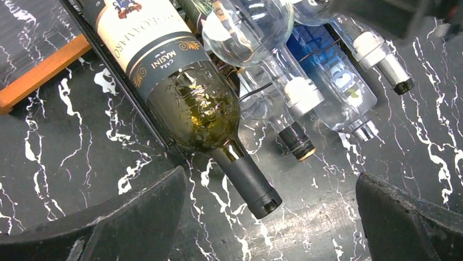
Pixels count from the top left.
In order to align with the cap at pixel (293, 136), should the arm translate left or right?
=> Right.
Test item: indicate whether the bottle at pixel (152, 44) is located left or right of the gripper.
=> Left.
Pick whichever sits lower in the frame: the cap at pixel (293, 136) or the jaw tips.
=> The jaw tips.
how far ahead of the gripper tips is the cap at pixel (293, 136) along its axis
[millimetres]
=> Around 157 millimetres.
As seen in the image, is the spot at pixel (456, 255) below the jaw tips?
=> Yes.
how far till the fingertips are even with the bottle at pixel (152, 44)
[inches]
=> Around 5.1 inches.
